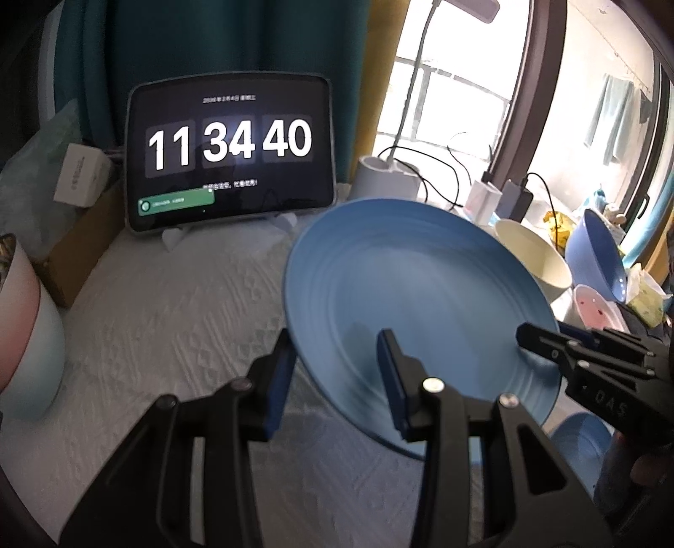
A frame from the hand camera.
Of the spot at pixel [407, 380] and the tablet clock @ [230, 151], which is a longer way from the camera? The tablet clock @ [230, 151]
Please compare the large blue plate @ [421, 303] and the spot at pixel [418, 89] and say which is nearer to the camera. The large blue plate @ [421, 303]
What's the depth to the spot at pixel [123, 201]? ~21.3 centimetres
